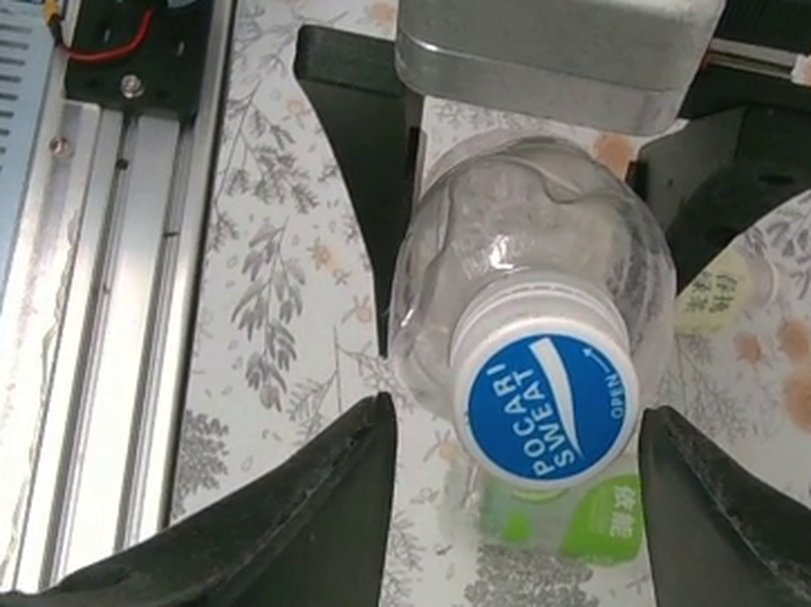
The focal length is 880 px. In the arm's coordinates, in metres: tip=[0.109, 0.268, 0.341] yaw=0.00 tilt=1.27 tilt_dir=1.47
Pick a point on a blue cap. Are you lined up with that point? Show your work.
Blue cap: pixel (545, 411)
Spot straight below the gripper: (516, 423)
Offset right in the image ≈ -0.001 m
Offset up in the image ≈ -0.002 m
Image right, in the arm's axes = (cos(yaw), sin(yaw)) = (cos(0.00), sin(0.00)) = (1.000, 0.000)
Image up, in the arm's axes = (-sin(yaw), cos(yaw)) = (0.000, 1.000)
Move = offset right × image right + offset up × image up = -0.001 × (1.000, 0.000) + (-0.002) × (0.000, 1.000) = (-0.001, -0.002) m
New position = tip + move = (0.109, 0.268) + (-0.001, -0.002) = (0.108, 0.266) m
Distance to move = √((-0.001)² + (-0.002)²) = 0.002 m
Lined up (within 0.02 m)? 0.002 < 0.02, so yes
